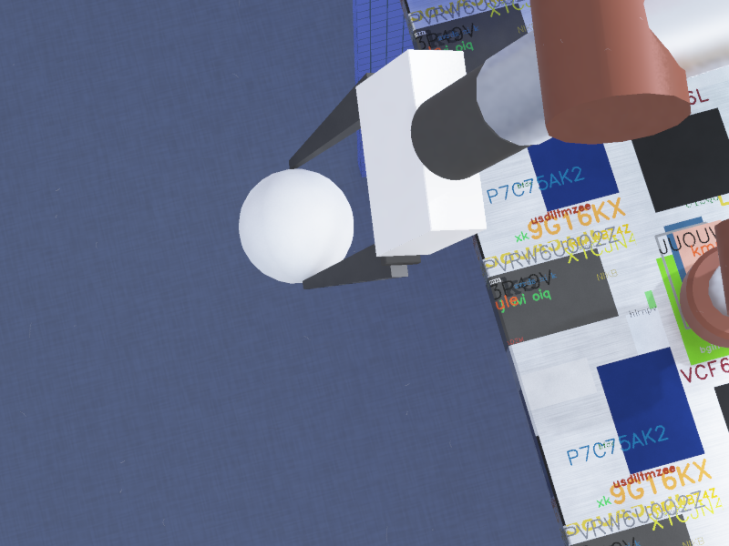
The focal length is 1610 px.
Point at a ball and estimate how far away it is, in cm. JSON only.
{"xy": [295, 225], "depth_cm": 90.2}
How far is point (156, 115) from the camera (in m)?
2.16
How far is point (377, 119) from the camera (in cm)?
79.9
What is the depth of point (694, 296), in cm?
121.0
